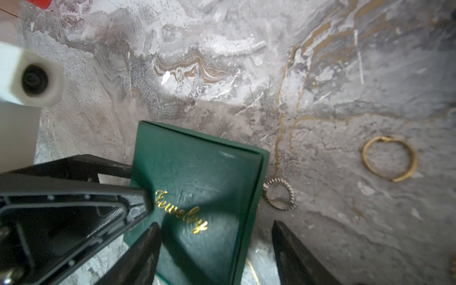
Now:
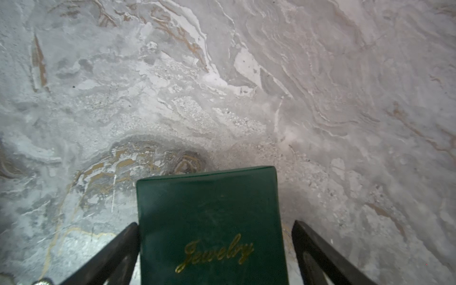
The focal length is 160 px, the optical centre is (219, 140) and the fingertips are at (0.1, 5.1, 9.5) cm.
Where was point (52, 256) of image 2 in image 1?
[282, 154]
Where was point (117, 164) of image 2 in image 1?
[356, 13]
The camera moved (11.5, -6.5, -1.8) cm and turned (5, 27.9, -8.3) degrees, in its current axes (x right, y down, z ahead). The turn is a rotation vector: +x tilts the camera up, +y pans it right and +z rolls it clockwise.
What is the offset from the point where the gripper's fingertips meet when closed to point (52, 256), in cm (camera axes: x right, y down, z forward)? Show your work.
Same point in image 1: (282, 154)
Lens distortion: small
Corrected for the turn = (282, 154) rotated by (-5, -27.9, 8.3) degrees = (198, 170)
Disparity in x = 198 - 52 = 146 px
Pixels from centre = 198 - 219 = -21 px
Depth = (focal length * move right - pixels from centre * move ahead) / disparity = (160 * 11.5 - (-21) * (-1.8)) / 146 = (1840 - 37.8) / 146 = 1802.2 / 146 = 12.3 cm
Right of the camera ~ -12.9 cm
Down from the camera ~ 8.4 cm
Offset = (right, down, depth) - fingertips = (-12.9, 8.4, 12.3) - (0.1, 5.1, 9.5) = (-13.0, 3.3, 2.8) cm
Between the fingers? no
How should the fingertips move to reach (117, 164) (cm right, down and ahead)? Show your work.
Same point in image 1: (356, 13)
Lens distortion: small
Corrected for the turn = (356, 13) rotated by (-5, -27.9, 8.3) degrees = (262, 70)
Disparity in x = 262 - 117 = 145 px
Pixels from centre = 262 - 219 = 43 px
Depth = (focal length * move right - pixels from centre * move ahead) / disparity = (160 * 11.5 - 43 * (-1.8)) / 145 = (1840 - (-77.4)) / 145 = 1917.4 / 145 = 13.2 cm
Right of the camera ~ -8.4 cm
Down from the camera ~ 1.8 cm
Offset = (right, down, depth) - fingertips = (-8.4, 1.8, 13.2) - (0.1, 5.1, 9.5) = (-8.5, -3.3, 3.7) cm
Between the fingers? no
